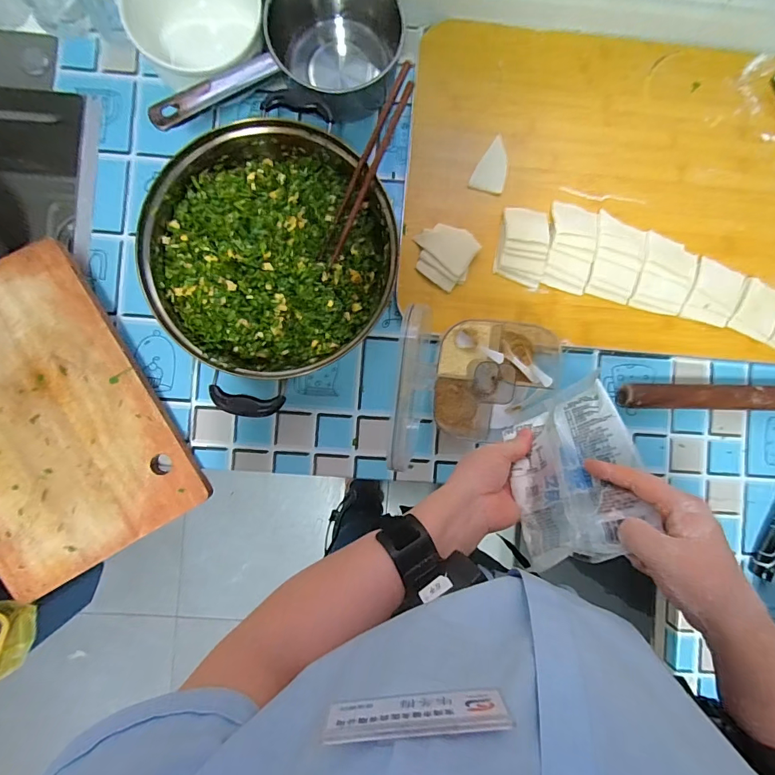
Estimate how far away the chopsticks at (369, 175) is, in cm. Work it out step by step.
Endpoints: (413, 65), (330, 254)
Physical span ≈ 22.0 cm
Span in the image = √((413 - 330)² + (254 - 65)²) = 206 px
Focal length ≈ 420 px
Distance = focal length · physical span / span in the image = 420 · 22.0 / 206 = 44.9 cm
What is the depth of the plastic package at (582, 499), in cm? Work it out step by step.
Endpoints: (544, 396), (600, 562)
Physical span ≈ 15.3 cm
Span in the image = √((600 - 544)² + (562 - 396)²) = 175 px
Distance = focal length · physical span / span in the image = 420 · 15.3 / 175 = 36.7 cm
